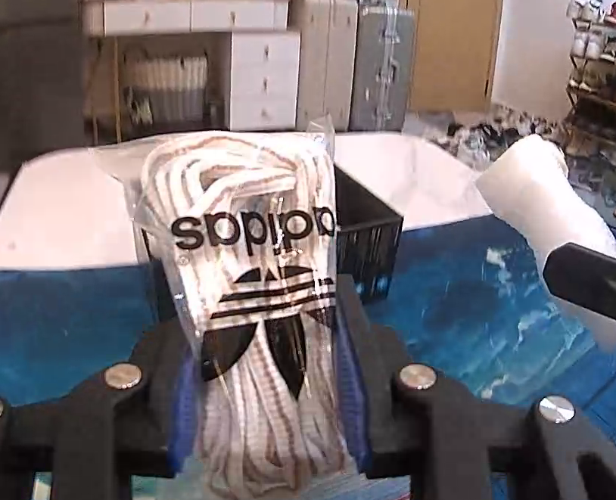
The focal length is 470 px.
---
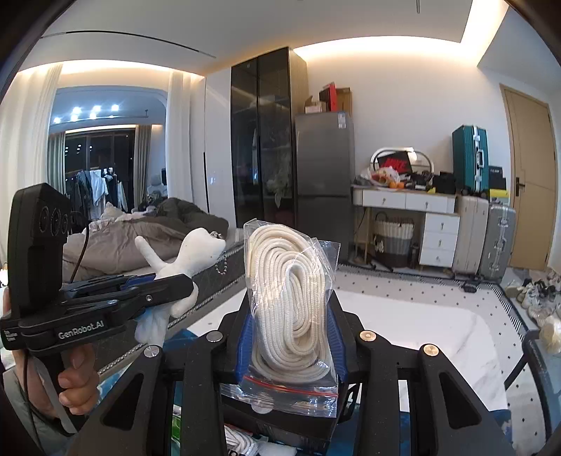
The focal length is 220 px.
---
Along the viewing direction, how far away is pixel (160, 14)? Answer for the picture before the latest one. Approx. 1.67 m
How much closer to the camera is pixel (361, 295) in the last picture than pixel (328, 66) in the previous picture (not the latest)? 1.64 m
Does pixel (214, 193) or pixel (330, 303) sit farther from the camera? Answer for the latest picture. Pixel (214, 193)
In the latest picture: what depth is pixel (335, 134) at Approx. 1.62 m
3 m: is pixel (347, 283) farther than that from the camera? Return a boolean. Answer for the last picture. False
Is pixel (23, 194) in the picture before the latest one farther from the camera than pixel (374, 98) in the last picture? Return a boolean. False
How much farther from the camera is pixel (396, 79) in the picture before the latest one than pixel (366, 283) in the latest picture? 0.66 m
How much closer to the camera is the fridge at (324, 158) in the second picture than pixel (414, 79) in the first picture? 1.19 m
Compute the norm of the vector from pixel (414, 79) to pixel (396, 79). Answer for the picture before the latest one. Approx. 0.75 m
